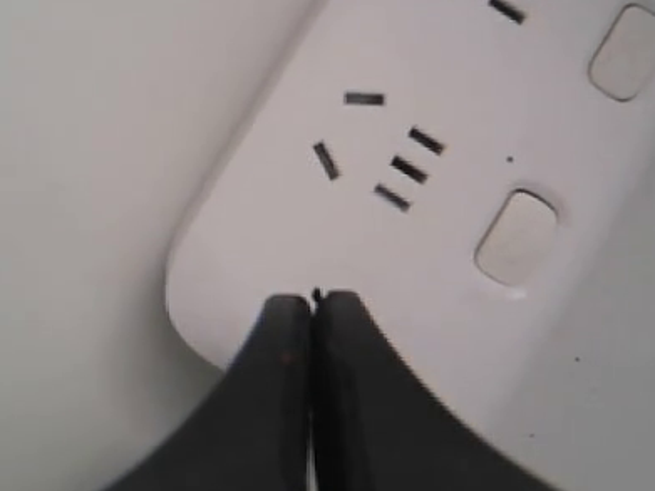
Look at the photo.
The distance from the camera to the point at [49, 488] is 182 millimetres.
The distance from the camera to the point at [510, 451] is 198 millimetres.
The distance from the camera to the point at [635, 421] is 202 millimetres.
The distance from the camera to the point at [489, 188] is 163 millimetres.
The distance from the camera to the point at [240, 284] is 157 millimetres.
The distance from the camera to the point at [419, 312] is 164 millimetres.
